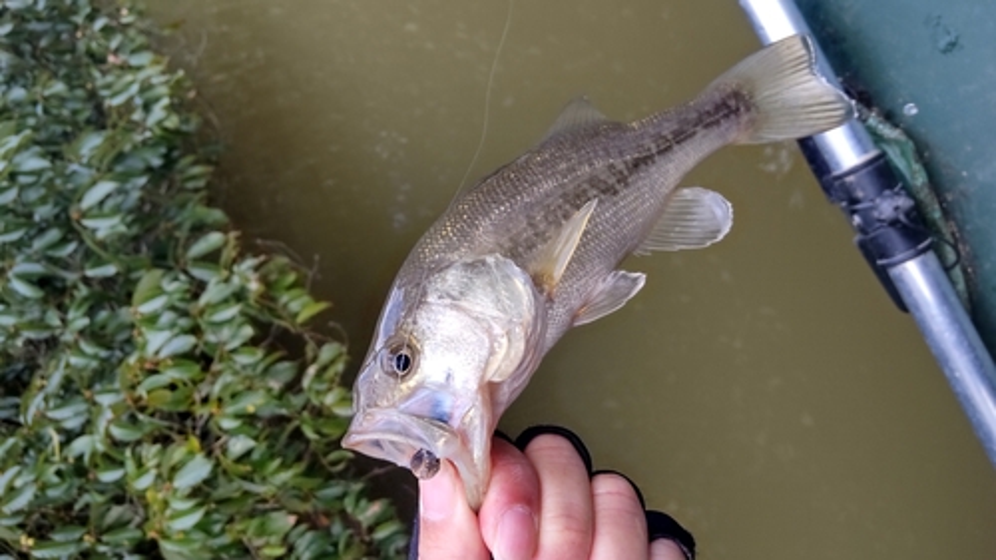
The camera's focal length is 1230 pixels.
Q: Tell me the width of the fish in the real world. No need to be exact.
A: 6 cm
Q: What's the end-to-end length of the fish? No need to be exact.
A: 19 cm
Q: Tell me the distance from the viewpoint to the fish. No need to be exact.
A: 38 cm
